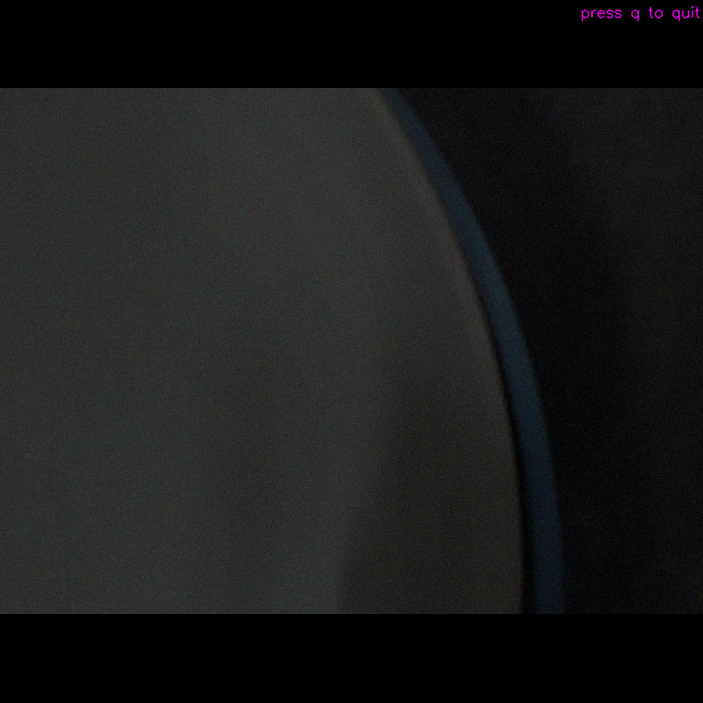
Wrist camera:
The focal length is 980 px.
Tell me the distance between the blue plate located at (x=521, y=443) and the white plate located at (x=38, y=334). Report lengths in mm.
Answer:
around 82mm
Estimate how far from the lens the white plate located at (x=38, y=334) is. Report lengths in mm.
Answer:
around 158mm
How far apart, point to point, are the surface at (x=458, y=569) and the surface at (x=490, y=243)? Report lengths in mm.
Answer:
around 48mm
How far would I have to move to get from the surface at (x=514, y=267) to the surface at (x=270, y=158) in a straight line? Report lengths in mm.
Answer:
around 38mm
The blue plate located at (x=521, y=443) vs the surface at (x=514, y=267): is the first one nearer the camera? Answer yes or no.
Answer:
yes
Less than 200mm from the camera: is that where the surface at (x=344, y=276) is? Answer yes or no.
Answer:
yes
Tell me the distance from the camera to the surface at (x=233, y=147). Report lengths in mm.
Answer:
around 148mm
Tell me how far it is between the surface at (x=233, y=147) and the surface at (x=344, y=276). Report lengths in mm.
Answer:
around 26mm
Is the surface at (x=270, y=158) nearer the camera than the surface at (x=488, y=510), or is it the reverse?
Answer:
the surface at (x=488, y=510)
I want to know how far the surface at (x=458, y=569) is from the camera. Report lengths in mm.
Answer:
around 126mm
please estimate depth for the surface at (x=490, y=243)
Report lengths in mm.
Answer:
around 144mm
